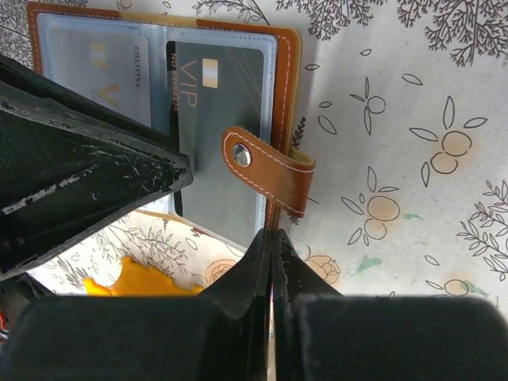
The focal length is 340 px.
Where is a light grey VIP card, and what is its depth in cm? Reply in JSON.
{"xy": [98, 63], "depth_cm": 16.4}
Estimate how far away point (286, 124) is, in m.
0.14
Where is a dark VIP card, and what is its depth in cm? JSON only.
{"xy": [215, 73], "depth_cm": 14.1}
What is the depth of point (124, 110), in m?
0.17
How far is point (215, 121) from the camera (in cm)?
14.9
